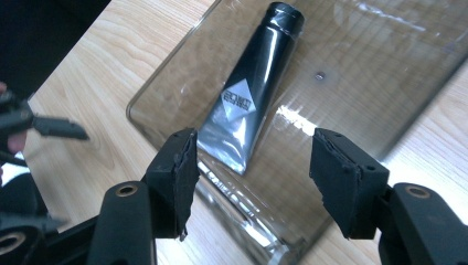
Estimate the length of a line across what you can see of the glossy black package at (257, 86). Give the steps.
True span: about 4.1 cm
Endpoints: (230, 75), (274, 93)
Span in the image = sqrt((274 - 230)^2 + (93 - 75)^2) = 48 px
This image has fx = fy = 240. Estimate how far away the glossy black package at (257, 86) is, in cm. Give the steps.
Distance from the camera = focal length * true span / span in the image = 240 * 4.1 / 48 = 20.5 cm
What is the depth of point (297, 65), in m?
0.22
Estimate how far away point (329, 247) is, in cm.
17.6
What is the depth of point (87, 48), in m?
0.35
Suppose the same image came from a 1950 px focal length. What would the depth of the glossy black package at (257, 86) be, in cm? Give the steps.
Distance from the camera = focal length * true span / span in the image = 1950 * 4.1 / 48 = 166.6 cm
